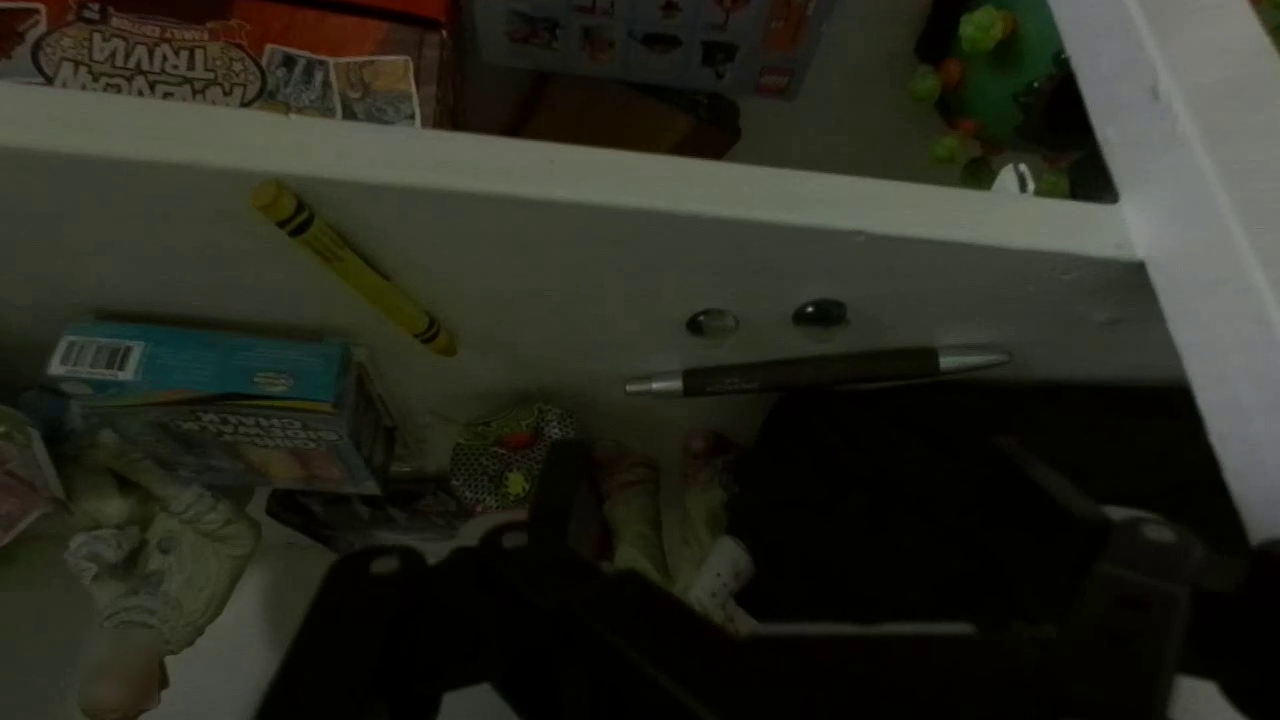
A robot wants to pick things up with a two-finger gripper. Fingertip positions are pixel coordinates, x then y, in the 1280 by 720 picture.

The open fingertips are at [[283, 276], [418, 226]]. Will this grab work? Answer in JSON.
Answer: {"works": true}

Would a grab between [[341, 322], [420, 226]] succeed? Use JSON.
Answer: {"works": false, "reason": "blocked"}

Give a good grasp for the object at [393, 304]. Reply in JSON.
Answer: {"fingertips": [[334, 288], [418, 268]]}

